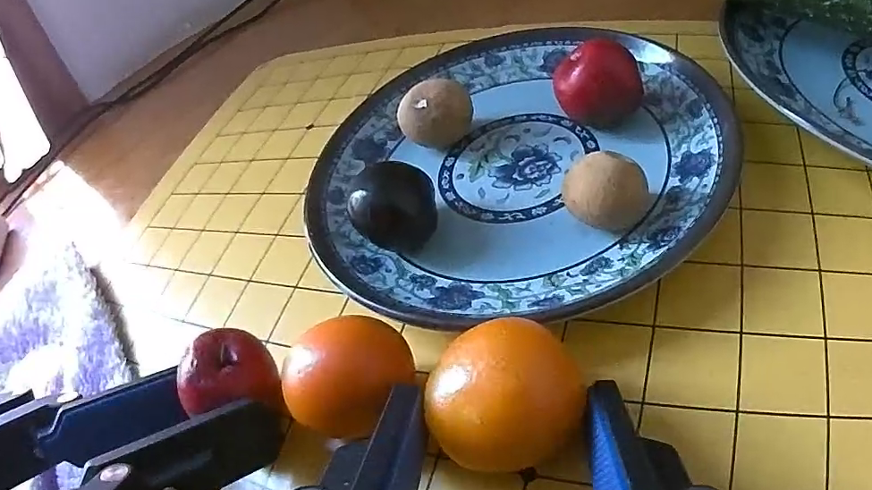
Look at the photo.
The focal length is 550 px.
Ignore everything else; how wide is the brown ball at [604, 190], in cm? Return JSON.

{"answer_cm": 2.4}

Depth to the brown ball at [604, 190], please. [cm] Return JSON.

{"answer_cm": 14.2}

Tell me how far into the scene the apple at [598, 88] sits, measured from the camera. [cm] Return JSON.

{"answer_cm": 17.3}

